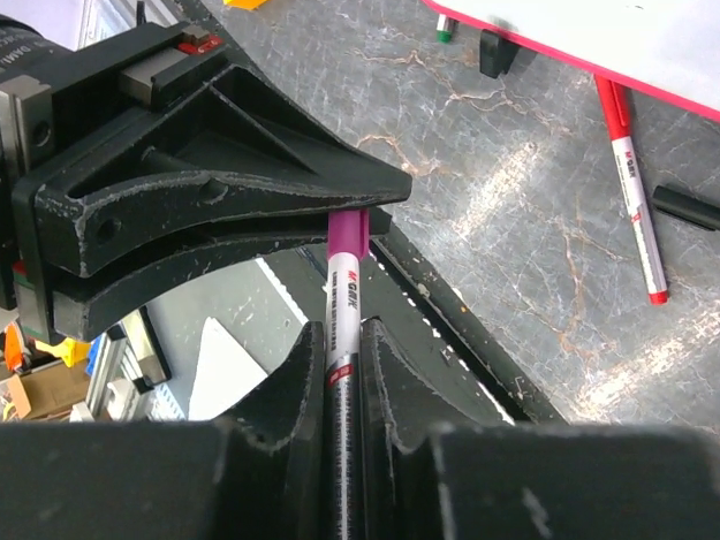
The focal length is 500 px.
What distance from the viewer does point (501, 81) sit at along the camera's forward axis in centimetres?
33.7

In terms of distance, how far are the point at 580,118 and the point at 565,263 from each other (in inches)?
3.66

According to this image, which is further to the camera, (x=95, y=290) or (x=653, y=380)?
(x=653, y=380)

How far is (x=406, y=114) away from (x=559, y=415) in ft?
0.829

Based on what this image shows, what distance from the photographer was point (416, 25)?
0.369 meters

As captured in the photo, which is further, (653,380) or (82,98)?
(653,380)

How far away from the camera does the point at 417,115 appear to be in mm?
384

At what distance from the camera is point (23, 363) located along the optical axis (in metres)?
3.032

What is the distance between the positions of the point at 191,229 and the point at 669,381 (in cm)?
29.8

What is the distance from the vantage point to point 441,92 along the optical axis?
36.7 cm

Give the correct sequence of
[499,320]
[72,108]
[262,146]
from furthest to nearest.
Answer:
[499,320], [262,146], [72,108]

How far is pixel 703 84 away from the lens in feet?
0.785

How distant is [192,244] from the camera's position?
0.514 feet

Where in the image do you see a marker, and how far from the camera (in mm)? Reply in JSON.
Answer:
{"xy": [341, 317], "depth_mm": 135}

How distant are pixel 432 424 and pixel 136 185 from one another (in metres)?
0.092

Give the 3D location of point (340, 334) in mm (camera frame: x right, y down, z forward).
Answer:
(-5, 16, 127)

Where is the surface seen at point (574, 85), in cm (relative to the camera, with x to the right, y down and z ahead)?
(13.2, -11.4, 30.8)

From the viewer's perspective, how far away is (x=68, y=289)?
0.430 ft
